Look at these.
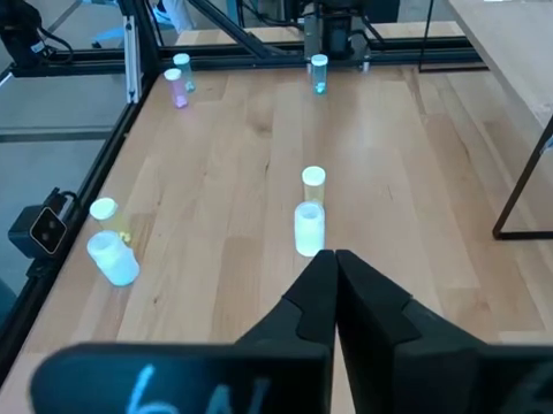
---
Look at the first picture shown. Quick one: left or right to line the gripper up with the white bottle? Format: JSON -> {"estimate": "left"}
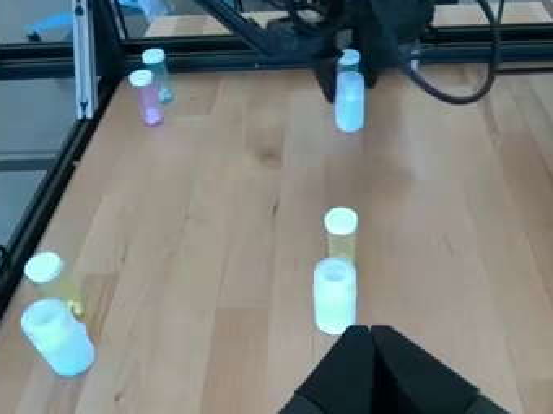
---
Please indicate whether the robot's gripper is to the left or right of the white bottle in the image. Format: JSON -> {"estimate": "right"}
